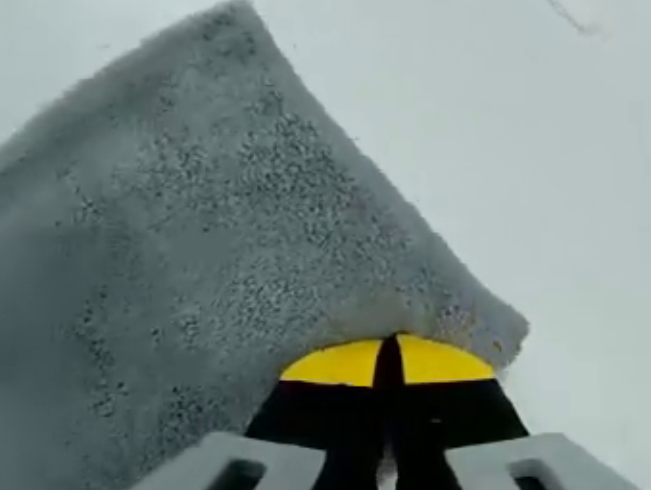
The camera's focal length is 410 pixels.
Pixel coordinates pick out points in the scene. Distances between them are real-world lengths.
Operator: The spot at (x=112, y=254) from the spot at (x=346, y=45), distance?
Robot: approx. 12.7 centimetres
Operator: What margin of depth does the spot at (x=346, y=45) have over the spot at (x=571, y=356)?
Robot: approx. 3.0 centimetres
Operator: How do the spot at (x=112, y=254) and the spot at (x=623, y=89) compare, which is closer to the camera?
Robot: the spot at (x=112, y=254)
Operator: Say the depth of the spot at (x=544, y=392).
Robot: approx. 12.8 centimetres
Operator: How far is the spot at (x=607, y=173) from where the picture was taken?
Robot: approx. 14.9 centimetres
Operator: depth of the spot at (x=47, y=33)
Robot: approx. 16.1 centimetres
Operator: Distance between the spot at (x=571, y=356) and the spot at (x=623, y=89) please
Robot: approx. 14.3 centimetres
